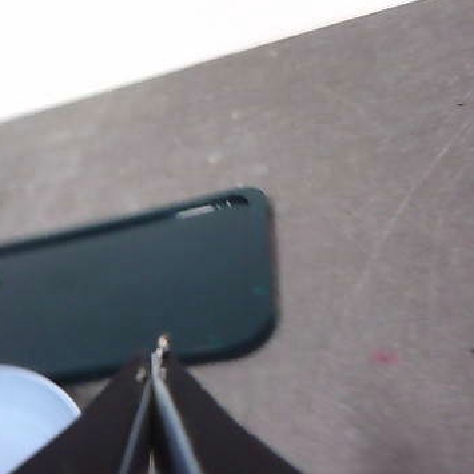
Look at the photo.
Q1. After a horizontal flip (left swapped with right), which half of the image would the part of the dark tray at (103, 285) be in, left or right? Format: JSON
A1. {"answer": "right"}

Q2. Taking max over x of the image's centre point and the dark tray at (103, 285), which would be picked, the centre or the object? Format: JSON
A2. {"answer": "the centre"}

